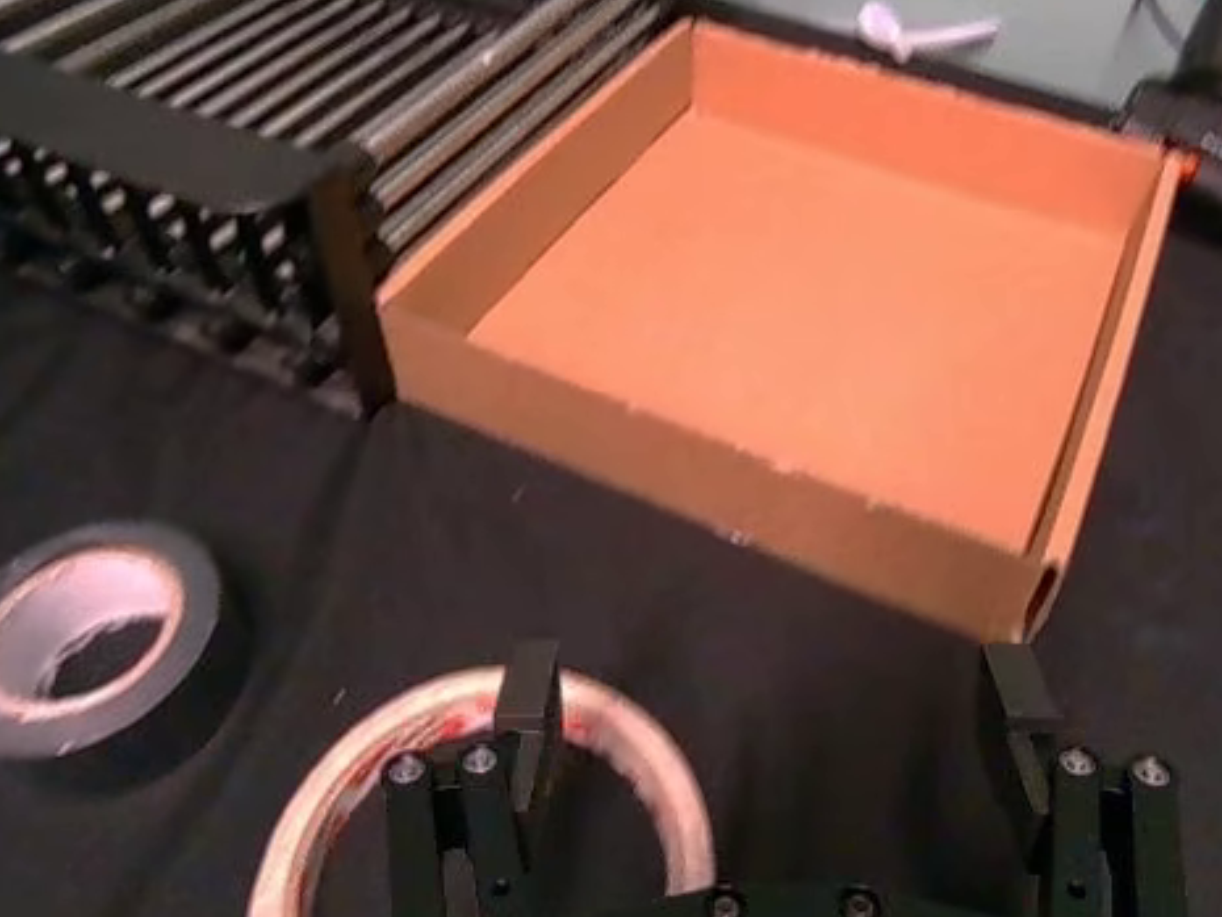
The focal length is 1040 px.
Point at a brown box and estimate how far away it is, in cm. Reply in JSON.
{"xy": [813, 298], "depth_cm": 36.3}
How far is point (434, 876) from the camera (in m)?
0.141
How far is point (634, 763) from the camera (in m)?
0.235
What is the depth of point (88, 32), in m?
0.406
